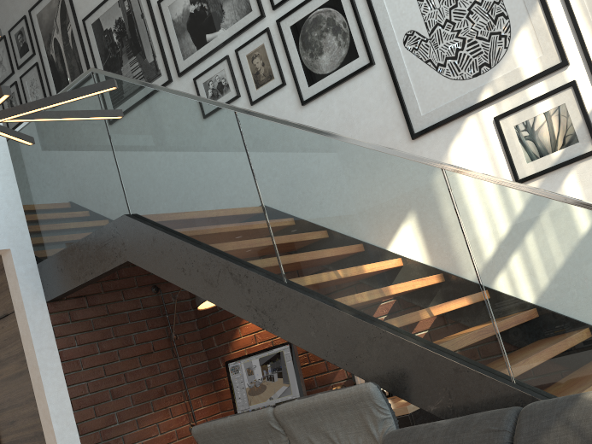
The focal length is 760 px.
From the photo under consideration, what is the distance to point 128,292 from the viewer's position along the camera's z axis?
5.70m

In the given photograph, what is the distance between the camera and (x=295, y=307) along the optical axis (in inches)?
147

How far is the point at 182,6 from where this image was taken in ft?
19.3

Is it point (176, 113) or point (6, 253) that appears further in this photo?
point (6, 253)

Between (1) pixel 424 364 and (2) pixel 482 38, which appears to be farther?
(2) pixel 482 38

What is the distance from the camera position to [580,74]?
3906 mm

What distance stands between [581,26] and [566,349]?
1869 millimetres

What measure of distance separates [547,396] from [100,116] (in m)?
1.98

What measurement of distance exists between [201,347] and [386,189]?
10.1 ft

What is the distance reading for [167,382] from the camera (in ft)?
18.6

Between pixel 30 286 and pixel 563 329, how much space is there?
3.61 metres

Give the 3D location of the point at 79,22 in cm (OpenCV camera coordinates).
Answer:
(-190, -176, 680)

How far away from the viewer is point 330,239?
142 inches

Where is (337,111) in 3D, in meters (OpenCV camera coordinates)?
(0.28, -0.73, 4.98)

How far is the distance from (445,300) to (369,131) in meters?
1.86

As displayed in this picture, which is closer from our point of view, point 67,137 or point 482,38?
point 482,38

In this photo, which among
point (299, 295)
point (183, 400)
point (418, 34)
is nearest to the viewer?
point (299, 295)

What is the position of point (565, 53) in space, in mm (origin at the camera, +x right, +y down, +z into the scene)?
(1433, -897, 3946)

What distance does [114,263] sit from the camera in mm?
4677

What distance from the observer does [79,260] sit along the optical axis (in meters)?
4.91

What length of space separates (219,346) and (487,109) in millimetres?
2835

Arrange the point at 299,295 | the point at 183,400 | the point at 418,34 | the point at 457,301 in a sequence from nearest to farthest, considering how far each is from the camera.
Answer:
the point at 457,301, the point at 299,295, the point at 418,34, the point at 183,400

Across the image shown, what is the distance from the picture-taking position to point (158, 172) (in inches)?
174
